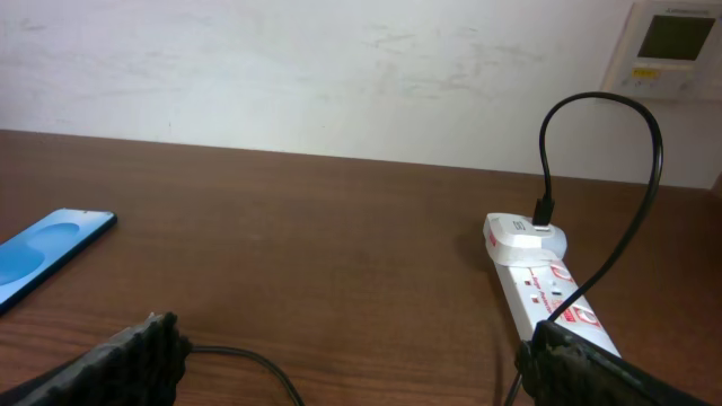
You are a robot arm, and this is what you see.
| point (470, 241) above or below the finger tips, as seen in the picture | Above |
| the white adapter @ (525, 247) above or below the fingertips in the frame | Above |
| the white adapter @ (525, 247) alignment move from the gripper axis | Right by 0.156 m, then down by 0.111 m |
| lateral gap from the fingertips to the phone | Left by 0.316 m |
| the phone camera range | 0.362 m |
